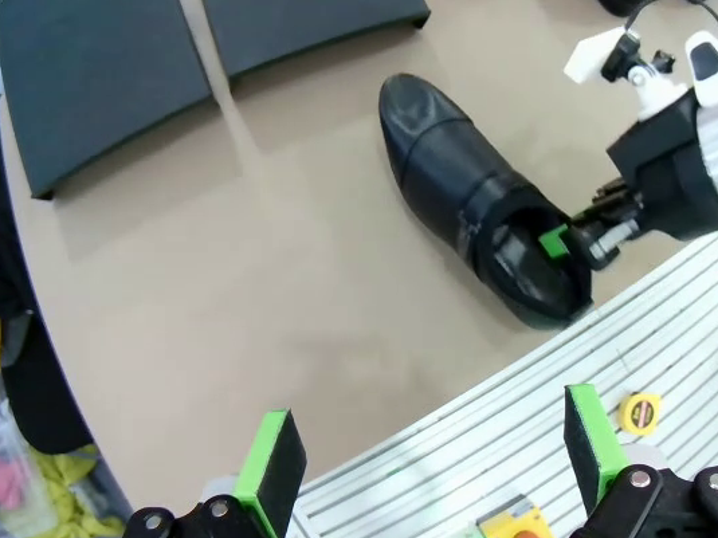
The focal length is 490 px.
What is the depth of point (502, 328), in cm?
48.0
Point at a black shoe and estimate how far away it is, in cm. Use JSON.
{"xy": [459, 185], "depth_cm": 40.1}
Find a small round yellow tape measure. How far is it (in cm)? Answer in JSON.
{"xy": [639, 409], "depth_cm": 61.8}
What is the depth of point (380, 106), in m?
0.473
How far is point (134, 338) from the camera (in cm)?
42.2
